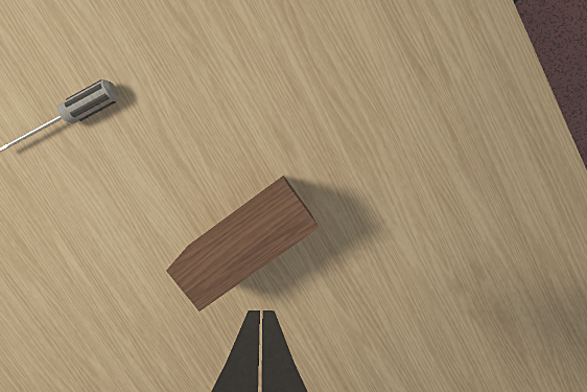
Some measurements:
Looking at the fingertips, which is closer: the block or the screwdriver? block
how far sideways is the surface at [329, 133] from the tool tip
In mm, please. 56 right
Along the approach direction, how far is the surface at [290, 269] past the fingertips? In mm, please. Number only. 148
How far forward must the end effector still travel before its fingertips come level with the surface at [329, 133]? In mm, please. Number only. 148
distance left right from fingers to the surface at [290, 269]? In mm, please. 25 right
